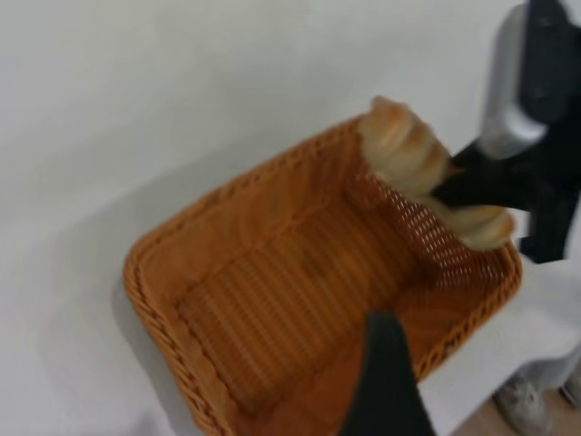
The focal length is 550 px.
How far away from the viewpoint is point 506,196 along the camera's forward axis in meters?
0.34

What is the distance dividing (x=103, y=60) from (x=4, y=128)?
4.46 inches

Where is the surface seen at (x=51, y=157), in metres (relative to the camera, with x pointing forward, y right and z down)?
(0.491, -0.215, -0.059)

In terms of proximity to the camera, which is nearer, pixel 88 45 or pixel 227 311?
pixel 227 311

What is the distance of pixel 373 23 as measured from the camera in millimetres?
652

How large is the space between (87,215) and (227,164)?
0.14 metres

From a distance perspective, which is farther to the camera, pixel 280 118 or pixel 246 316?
pixel 280 118

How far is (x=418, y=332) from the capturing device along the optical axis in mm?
465

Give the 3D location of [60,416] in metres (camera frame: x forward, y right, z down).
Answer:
(0.424, -0.178, 0.145)

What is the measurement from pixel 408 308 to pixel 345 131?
0.17 metres

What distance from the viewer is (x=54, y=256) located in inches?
18.24

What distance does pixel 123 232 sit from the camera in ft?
1.60

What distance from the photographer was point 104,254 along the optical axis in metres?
0.48

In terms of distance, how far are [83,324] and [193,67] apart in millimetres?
273

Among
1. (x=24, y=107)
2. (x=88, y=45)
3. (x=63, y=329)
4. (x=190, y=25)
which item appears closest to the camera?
(x=63, y=329)

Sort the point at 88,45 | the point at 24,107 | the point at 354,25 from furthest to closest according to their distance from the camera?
the point at 354,25, the point at 88,45, the point at 24,107

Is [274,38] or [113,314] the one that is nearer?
[113,314]

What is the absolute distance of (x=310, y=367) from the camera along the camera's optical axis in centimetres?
47.8

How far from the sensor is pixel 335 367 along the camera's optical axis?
1.553 ft

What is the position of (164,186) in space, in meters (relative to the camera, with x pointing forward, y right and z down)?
(0.512, -0.121, -0.035)

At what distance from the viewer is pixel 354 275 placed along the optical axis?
51.8cm

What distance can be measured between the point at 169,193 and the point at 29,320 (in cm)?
15.6

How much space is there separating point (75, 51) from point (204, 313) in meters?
0.28
